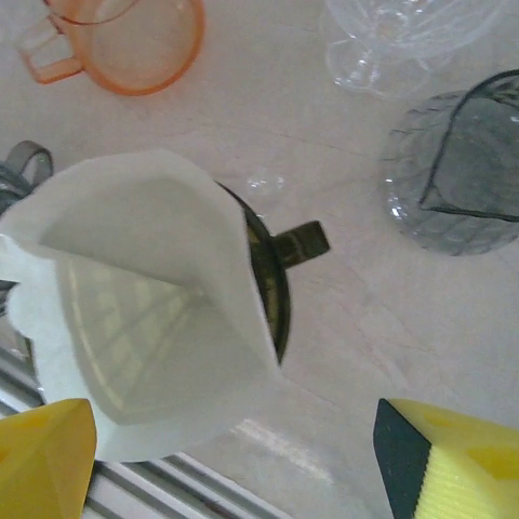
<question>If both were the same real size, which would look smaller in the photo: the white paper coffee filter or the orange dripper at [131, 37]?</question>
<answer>the orange dripper</answer>
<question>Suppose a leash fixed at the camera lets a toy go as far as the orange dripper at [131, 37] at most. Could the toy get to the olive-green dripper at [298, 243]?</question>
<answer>yes</answer>
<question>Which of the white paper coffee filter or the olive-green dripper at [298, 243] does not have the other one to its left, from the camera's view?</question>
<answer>the white paper coffee filter</answer>
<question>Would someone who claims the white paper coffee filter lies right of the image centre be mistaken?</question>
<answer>yes</answer>
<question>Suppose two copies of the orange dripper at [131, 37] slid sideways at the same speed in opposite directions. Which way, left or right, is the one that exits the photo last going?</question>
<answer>right</answer>
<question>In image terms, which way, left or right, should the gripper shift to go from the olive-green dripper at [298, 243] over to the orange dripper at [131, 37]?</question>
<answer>left</answer>
